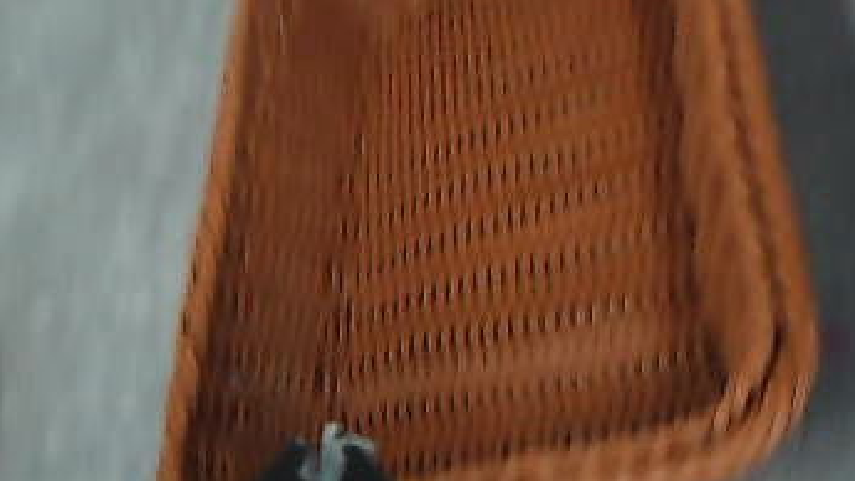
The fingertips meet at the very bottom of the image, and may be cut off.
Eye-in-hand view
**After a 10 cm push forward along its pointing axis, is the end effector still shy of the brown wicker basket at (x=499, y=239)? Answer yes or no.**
yes

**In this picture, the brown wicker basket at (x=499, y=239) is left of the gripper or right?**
right

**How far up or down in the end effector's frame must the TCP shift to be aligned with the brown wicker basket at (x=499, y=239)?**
6.0 cm down

